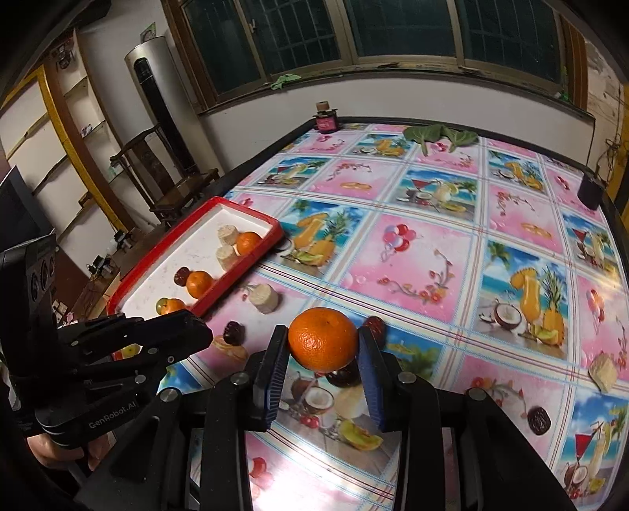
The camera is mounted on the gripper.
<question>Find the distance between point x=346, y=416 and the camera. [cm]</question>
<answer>roughly 17.3 centimeters</answer>
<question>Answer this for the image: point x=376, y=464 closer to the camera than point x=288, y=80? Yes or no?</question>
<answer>yes</answer>
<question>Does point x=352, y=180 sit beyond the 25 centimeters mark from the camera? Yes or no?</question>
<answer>yes</answer>
